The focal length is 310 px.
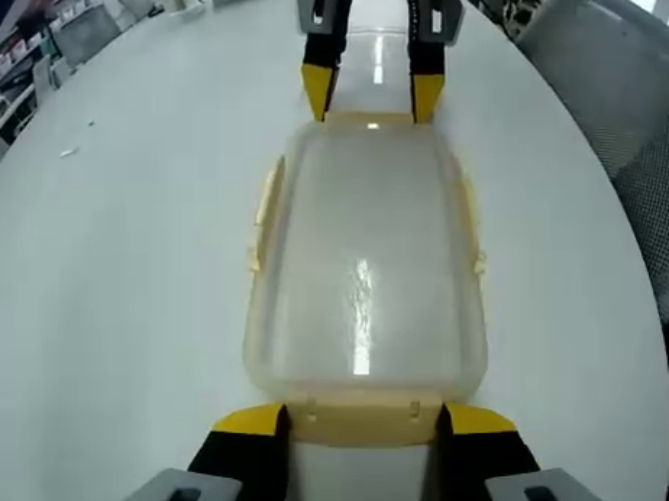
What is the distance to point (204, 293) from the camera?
15.6 cm

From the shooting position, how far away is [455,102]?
0.224 m

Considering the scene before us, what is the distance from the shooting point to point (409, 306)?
13.5 centimetres

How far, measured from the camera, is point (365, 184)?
172mm

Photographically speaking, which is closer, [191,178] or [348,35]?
[191,178]

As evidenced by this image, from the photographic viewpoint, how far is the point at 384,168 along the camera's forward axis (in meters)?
0.177

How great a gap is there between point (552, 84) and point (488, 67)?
11.8 centimetres

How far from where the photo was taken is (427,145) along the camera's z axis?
0.612 ft

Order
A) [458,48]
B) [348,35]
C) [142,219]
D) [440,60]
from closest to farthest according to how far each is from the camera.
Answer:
[440,60]
[142,219]
[458,48]
[348,35]

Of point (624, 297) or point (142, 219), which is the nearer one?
point (624, 297)

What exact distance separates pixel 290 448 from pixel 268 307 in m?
0.066

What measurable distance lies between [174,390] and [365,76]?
11.24 inches

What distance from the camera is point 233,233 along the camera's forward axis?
17.4 centimetres

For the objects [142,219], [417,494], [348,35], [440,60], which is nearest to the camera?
[417,494]

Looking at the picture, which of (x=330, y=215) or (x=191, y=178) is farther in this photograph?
(x=191, y=178)

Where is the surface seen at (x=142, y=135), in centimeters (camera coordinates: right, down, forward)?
(-20.0, -11.7, 25.4)

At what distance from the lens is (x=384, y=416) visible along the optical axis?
0.103 meters

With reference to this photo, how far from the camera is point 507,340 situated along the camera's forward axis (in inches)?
4.92

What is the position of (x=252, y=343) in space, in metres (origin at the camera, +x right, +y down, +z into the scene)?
(-0.039, 0.043, 0.136)

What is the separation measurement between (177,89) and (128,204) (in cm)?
18.4

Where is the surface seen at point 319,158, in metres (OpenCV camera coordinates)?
(-0.010, -0.057, 0.185)

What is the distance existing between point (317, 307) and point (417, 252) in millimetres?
56

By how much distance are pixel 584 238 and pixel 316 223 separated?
16.8cm
